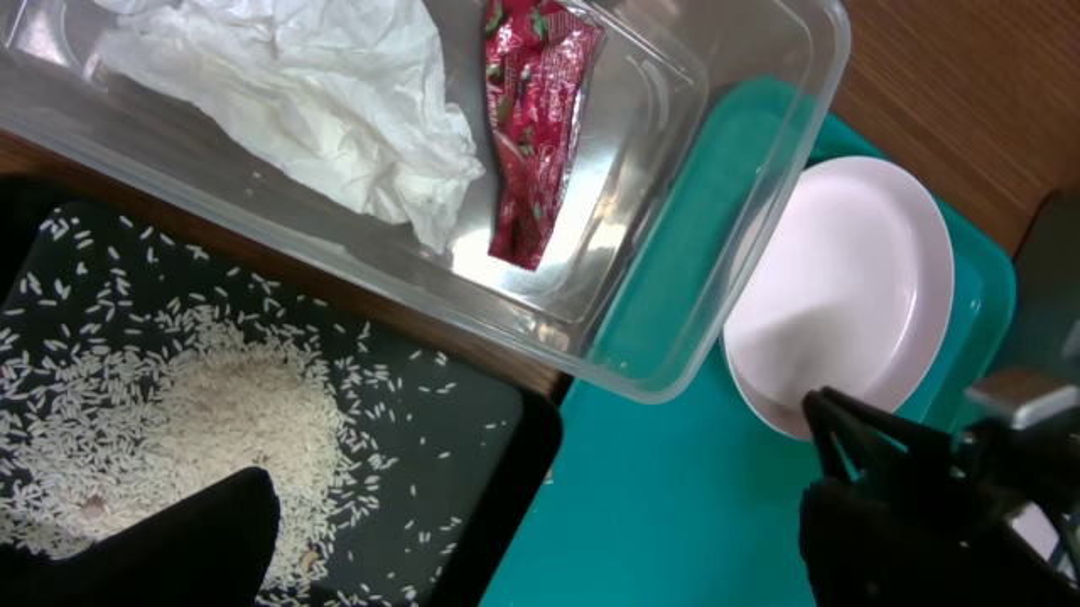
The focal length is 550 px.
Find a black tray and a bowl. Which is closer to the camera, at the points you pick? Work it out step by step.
Black tray: pixel (512, 471), depth ≈ 32.7 cm
Bowl: pixel (837, 321), depth ≈ 37.9 cm
Depths: 32.7 < 37.9
Answer: black tray
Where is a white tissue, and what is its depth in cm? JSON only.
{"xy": [313, 75], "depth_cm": 23.2}
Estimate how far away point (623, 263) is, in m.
0.32
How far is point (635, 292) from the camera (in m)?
0.33
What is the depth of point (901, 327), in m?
0.40
